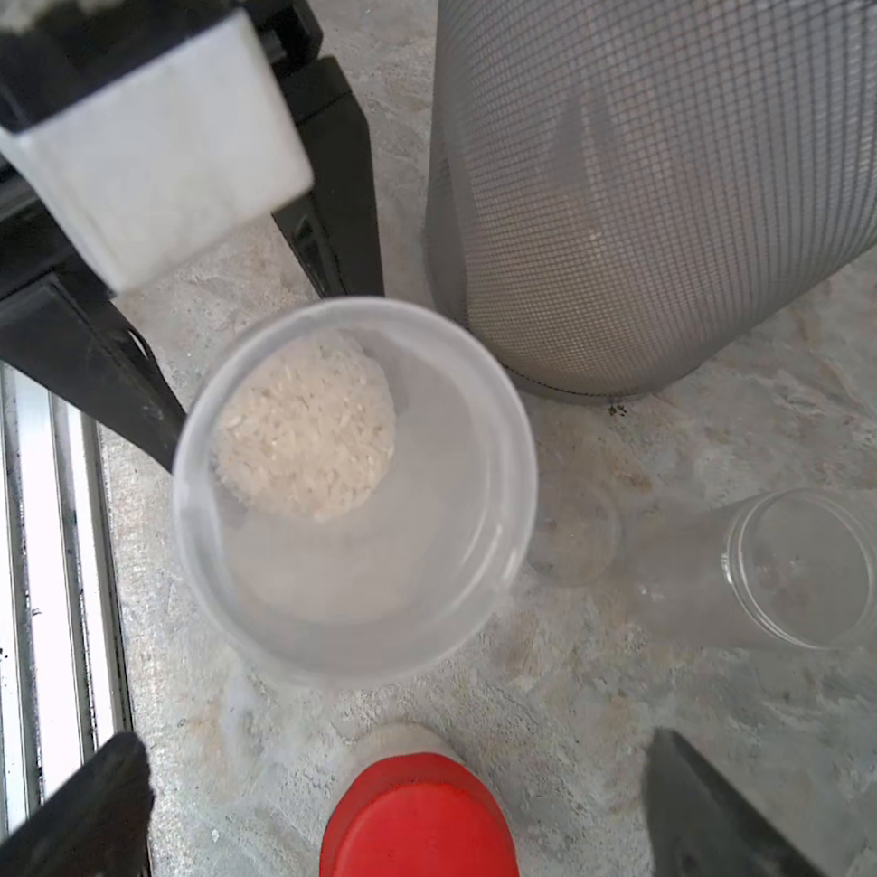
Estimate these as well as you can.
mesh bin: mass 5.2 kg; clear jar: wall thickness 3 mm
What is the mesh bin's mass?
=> The mesh bin's mass is 5.2 kg.
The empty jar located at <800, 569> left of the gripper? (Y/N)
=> N.
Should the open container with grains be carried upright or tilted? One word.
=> Upright
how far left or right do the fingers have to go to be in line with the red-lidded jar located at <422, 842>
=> About 0.013 m right.
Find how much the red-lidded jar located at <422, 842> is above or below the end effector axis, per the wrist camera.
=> Offset is 0.130 m down.
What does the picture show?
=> A black gripper is beside a translucent cup holding some rice-like grains, above a mottled grey surface with a mesh bin, a clear open jar and a red-topped container.
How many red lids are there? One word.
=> One
